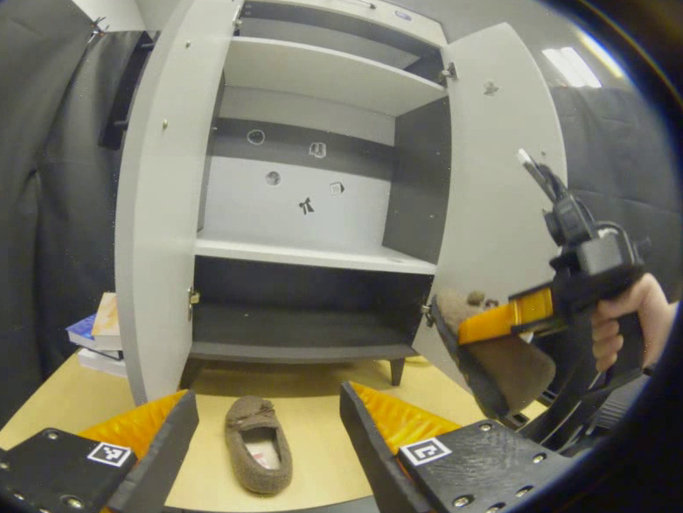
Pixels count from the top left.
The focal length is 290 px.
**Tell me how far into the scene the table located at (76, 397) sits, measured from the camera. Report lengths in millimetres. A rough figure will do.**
around 294 mm

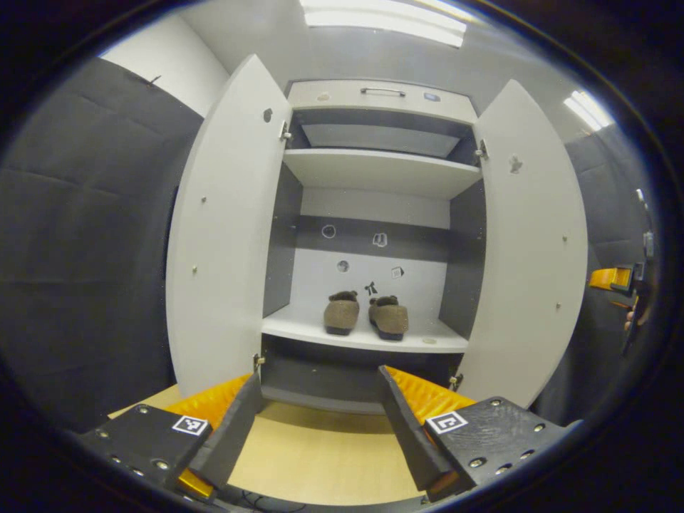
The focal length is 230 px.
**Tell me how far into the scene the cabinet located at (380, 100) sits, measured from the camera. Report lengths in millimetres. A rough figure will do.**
around 462 mm

